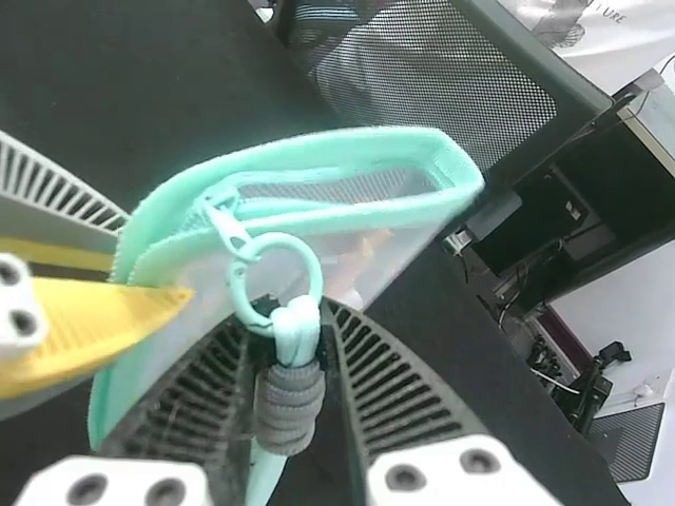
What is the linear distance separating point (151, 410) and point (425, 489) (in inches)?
2.05

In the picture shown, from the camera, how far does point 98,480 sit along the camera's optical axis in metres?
0.073

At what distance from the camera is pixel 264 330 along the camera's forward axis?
0.384ft

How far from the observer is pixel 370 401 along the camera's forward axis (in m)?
0.094

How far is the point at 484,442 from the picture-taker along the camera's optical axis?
0.264 feet

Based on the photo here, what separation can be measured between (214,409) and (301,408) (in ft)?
0.116

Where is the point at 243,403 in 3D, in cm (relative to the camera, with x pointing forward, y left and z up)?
(9.8, 2.1, -3.1)

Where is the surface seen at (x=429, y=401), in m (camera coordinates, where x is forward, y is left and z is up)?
(0.093, -0.016, -0.029)

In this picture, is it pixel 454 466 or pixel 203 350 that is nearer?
pixel 454 466

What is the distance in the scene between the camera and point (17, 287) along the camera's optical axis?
0.321 ft

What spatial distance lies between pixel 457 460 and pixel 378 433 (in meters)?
0.016

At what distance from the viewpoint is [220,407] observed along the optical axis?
0.094 m

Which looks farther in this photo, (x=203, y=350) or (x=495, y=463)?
(x=203, y=350)

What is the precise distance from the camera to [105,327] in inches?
4.55

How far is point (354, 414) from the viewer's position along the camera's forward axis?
0.299ft

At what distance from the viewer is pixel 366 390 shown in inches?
3.80

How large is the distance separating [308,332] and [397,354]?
2.3 cm

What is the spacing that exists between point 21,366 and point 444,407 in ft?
0.271

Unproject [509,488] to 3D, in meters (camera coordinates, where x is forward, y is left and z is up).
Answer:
(0.072, -0.025, -0.036)
